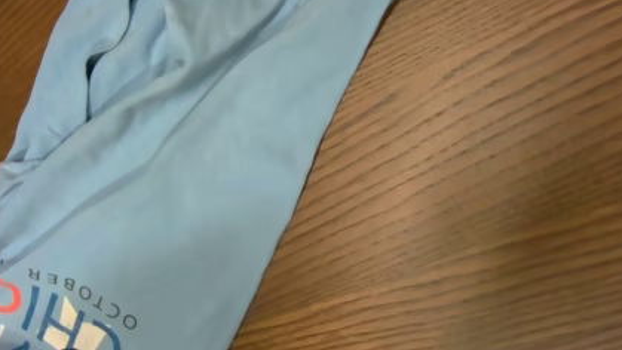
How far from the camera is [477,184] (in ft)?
1.046

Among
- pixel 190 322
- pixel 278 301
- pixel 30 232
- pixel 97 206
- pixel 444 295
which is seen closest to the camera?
pixel 444 295

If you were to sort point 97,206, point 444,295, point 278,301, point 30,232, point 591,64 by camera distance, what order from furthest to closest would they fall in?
1. point 30,232
2. point 97,206
3. point 278,301
4. point 444,295
5. point 591,64

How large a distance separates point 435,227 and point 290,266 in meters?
0.115

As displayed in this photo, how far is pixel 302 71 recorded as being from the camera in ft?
1.151

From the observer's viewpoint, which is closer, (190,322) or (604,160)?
(604,160)

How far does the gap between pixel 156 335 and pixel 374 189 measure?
0.236 metres

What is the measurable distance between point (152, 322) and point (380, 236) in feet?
0.727

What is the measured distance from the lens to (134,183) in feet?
1.361

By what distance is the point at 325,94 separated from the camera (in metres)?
0.350

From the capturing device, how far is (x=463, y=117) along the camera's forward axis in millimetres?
319

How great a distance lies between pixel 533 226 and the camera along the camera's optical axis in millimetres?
308

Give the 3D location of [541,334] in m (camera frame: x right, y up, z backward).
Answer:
(0.152, -0.105, -0.310)

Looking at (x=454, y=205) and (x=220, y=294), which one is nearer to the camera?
(x=454, y=205)

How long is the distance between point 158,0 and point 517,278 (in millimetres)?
334

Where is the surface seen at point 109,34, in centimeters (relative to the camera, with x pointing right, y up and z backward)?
(-16.2, 11.2, -39.3)

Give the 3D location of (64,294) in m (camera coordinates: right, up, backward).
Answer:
(-0.234, -0.114, -0.452)

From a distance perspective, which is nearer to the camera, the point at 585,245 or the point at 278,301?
the point at 585,245

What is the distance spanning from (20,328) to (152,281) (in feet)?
0.566

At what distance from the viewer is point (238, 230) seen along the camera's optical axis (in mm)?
383

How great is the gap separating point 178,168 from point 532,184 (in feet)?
0.876

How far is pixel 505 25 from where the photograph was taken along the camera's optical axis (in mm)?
307

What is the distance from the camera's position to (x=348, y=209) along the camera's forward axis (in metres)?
0.351
